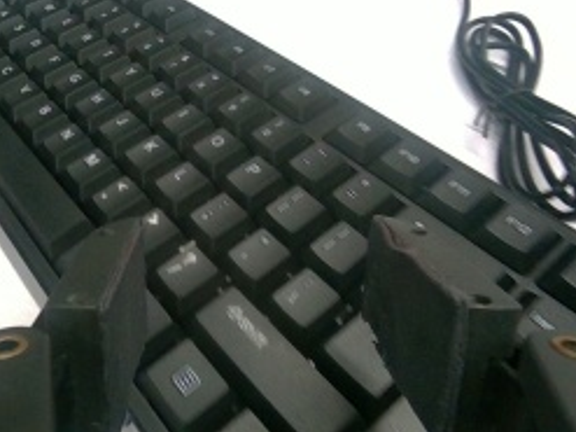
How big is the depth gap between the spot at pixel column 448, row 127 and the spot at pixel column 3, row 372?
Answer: 157 millimetres
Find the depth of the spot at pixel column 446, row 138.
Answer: 211 millimetres
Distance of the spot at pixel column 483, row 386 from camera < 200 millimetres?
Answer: yep
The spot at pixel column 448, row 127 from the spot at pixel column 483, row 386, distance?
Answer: 155 millimetres
